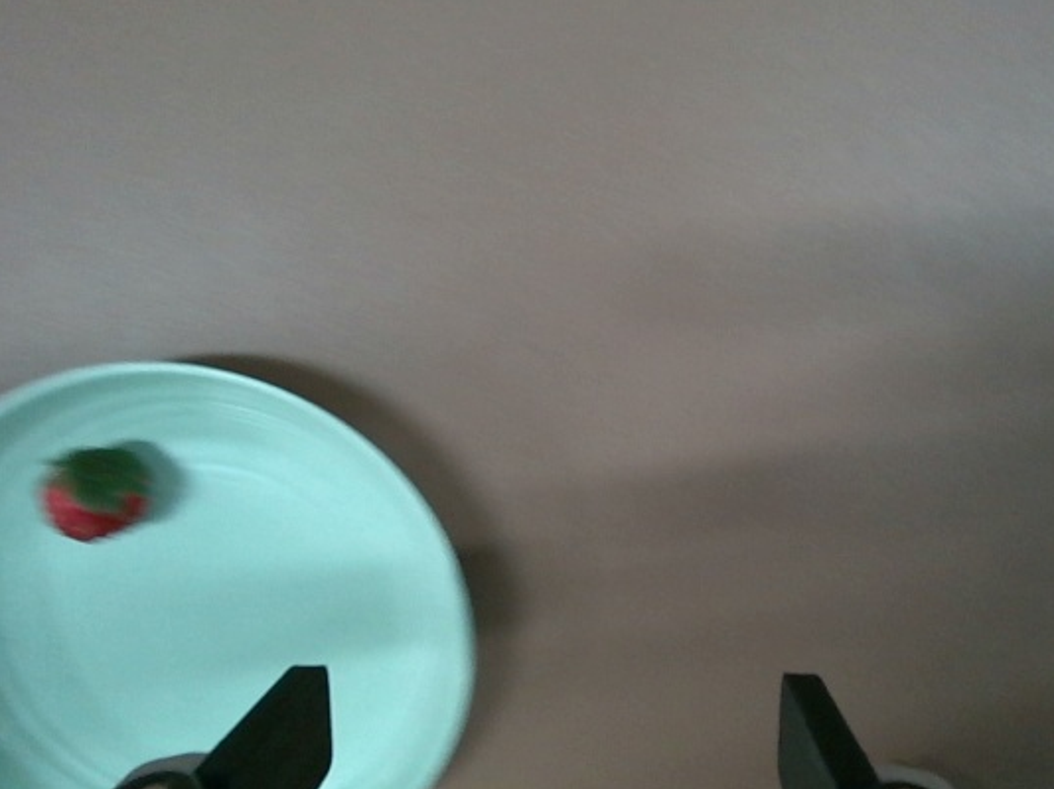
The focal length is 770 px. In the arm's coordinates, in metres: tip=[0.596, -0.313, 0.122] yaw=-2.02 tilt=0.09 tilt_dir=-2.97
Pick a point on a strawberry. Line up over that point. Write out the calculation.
Strawberry: at (95, 494)
Spot straight below the gripper: (559, 539)
Error right in the picture: about -0.151 m
Error up in the picture: about 0.029 m
Picture right, in the arm's axes = (cos(yaw), sin(yaw)) = (cos(-2.02), sin(-2.02)) = (-0.434, -0.901)
Picture up, in the arm's axes = (-sin(yaw), cos(yaw)) = (0.901, -0.434)
Move = error right * picture right + error up * picture up = -0.151 * (-0.434, -0.901) + 0.029 * (0.901, -0.434) = (0.092, 0.123) m
Target = tip + move = (0.596, -0.313) + (0.092, 0.123) = (0.688, -0.190) m
Distance to move = sqrt(0.092^2 + 0.123^2) = 0.154 m
Lined up to begin with (within 0.02 m)? 0.154 >= 0.02, so no
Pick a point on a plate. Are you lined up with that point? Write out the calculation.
Plate: at (302, 596)
Spot straight below the gripper: (559, 539)
Error right in the picture: about -0.096 m
Error up in the picture: about -0.018 m
Picture right, in the arm's axes = (cos(yaw), sin(yaw)) = (cos(-2.02), sin(-2.02)) = (-0.434, -0.901)
Picture up, in the arm's axes = (-sin(yaw), cos(yaw)) = (0.901, -0.434)
Move = error right * picture right + error up * picture up = -0.096 * (-0.434, -0.901) + (-0.018) * (0.901, -0.434) = (0.025, 0.094) m
Target = tip + move = (0.596, -0.313) + (0.025, 0.094) = (0.621, -0.219) m
Distance to move = sqrt(0.025^2 + 0.094^2) = 0.097 m
Lined up (within 0.02 m)? 0.097 >= 0.02, so no
